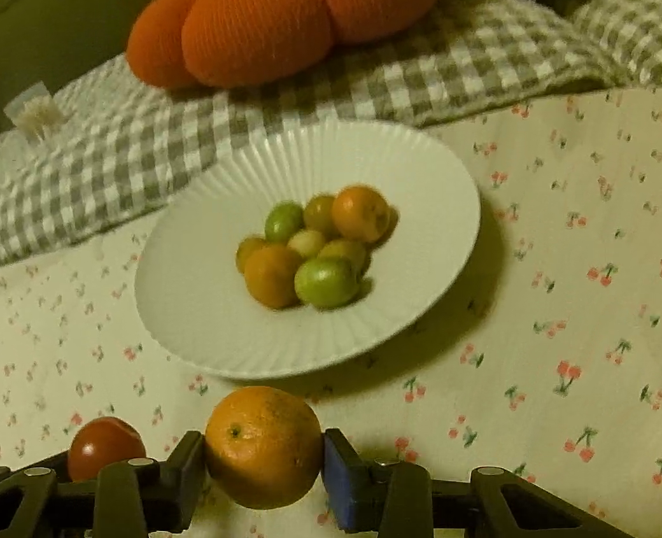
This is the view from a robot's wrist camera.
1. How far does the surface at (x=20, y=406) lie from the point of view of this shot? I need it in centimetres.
About 30.6 cm
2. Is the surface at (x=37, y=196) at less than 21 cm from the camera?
No
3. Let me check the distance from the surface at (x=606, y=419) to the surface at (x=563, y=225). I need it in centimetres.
About 12.5 cm
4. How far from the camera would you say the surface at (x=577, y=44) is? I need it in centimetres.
About 34.0 cm
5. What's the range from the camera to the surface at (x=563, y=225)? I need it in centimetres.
About 26.3 cm
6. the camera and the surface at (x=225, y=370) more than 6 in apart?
Yes
